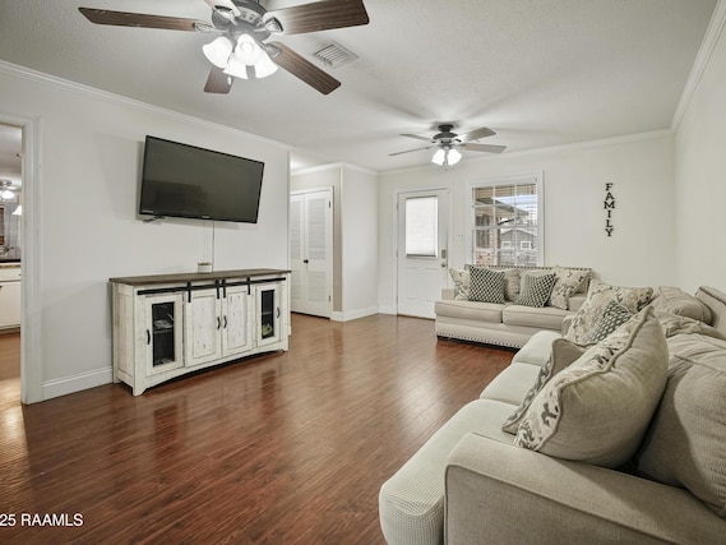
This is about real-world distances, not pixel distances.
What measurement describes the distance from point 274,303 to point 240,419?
1.64 meters

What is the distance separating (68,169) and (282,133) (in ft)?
6.79

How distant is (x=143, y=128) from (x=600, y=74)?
3.96 m

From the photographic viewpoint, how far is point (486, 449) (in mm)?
998

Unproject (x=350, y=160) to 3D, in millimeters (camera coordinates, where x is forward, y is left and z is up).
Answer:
(5700, 187, 1718)

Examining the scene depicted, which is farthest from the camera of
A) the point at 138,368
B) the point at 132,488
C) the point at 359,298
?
the point at 359,298

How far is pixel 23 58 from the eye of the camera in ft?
8.81

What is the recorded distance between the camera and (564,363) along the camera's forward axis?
122 cm

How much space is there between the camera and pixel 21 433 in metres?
2.45

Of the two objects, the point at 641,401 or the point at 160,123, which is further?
the point at 160,123

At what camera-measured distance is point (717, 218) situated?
226 cm

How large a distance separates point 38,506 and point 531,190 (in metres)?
5.55

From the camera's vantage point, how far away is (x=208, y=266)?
392 centimetres

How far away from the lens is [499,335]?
13.9 feet

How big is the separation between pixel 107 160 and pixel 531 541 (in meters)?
3.93

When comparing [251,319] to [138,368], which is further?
[251,319]

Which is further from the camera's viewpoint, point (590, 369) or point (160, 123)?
point (160, 123)

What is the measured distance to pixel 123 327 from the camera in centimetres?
319

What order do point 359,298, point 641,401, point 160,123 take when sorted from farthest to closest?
point 359,298
point 160,123
point 641,401

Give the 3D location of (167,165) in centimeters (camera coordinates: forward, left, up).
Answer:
(350, 179, 99)

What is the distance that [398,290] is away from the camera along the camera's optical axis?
6437mm

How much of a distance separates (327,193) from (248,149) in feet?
6.05

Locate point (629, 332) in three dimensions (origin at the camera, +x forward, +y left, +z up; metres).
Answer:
(1.13, -0.83, -0.19)
